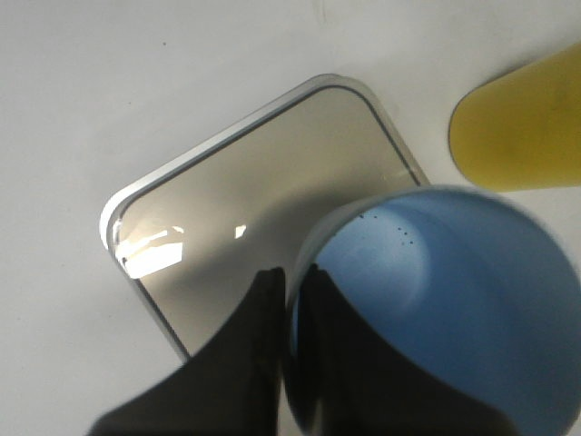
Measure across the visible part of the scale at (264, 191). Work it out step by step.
Actual size ≈ 14.0 cm
Edges: (133, 289), (385, 114)
Size in pixels = √((385 - 133)² + (289 - 114)²) = 307 px
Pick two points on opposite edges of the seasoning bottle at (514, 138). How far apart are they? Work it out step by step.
Actual size ≈ 6.1 cm
Edges: (514, 70), (514, 191)
Size in pixels = 191 - 70 = 121 px
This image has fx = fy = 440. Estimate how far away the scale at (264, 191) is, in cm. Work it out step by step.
Distance = focal length · actual size / size in pixels = 440 · 14.0 / 307 = 20.1 cm
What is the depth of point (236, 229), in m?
0.199
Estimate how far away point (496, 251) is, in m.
0.164
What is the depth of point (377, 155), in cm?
21.3
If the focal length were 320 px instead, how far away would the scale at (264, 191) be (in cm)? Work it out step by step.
Distance = focal length · actual size / size in pixels = 320 · 14.0 / 307 = 14.6 cm
